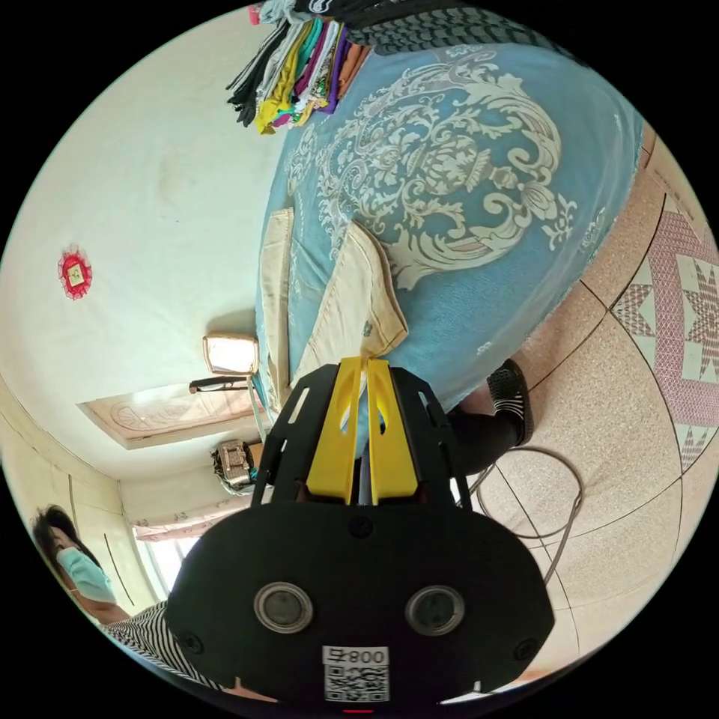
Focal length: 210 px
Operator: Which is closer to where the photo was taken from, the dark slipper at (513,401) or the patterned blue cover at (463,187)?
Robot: the patterned blue cover
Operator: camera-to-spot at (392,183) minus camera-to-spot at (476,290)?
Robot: 3.1 cm
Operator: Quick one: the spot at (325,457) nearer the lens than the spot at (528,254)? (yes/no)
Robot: yes
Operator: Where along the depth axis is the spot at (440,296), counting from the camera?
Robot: 18.2 cm
